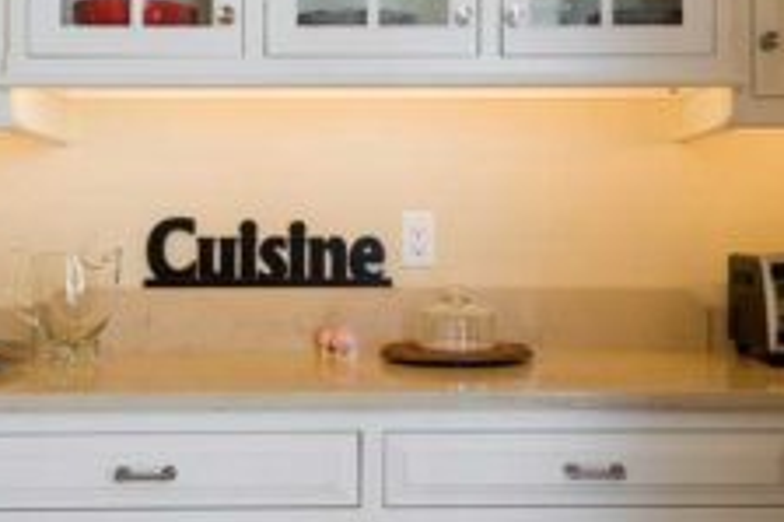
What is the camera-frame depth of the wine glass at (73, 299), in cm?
201.4
